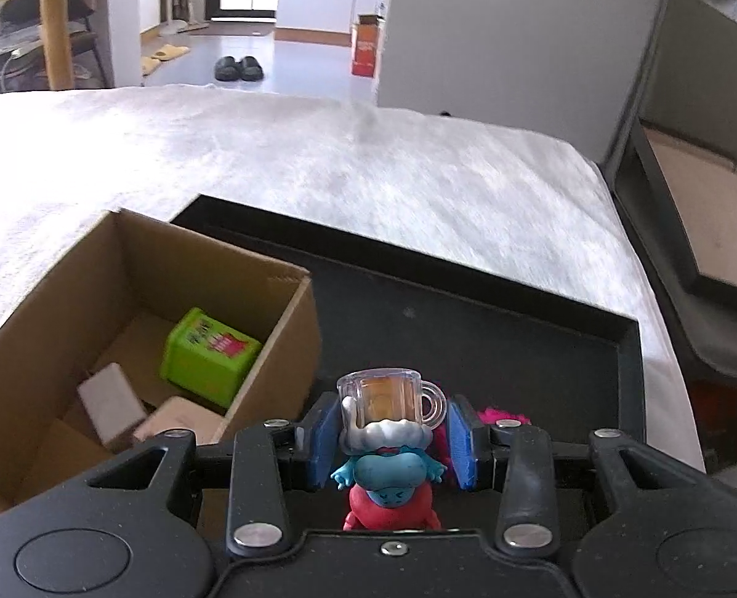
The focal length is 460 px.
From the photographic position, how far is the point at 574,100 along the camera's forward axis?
4.204ft

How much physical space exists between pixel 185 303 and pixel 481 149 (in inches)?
16.20

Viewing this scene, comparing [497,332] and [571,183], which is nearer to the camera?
[497,332]

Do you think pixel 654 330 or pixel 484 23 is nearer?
pixel 654 330

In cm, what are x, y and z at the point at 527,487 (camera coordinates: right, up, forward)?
(2.6, -3.1, 6.8)

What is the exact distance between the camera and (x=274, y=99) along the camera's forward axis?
0.611 metres

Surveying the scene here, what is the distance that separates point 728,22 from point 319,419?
0.836 m

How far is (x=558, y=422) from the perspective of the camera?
0.900 ft

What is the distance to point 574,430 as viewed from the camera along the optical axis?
271mm

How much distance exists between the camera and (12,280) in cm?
30.7

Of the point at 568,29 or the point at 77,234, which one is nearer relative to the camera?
the point at 77,234

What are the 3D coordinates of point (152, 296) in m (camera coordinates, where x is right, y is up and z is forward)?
(-0.142, 0.001, 0.278)

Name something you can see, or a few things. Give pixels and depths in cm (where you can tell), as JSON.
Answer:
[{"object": "box", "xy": [44, 306], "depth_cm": 20.3}, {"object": "pink toy", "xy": [498, 414]}, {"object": "black tray", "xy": [475, 318], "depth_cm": 32.9}]

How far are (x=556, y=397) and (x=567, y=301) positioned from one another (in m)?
0.072

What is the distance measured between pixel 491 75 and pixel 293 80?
87.8 centimetres

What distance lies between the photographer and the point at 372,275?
35.0cm

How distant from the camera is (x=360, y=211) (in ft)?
1.412

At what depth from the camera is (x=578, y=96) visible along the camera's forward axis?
4.162 ft
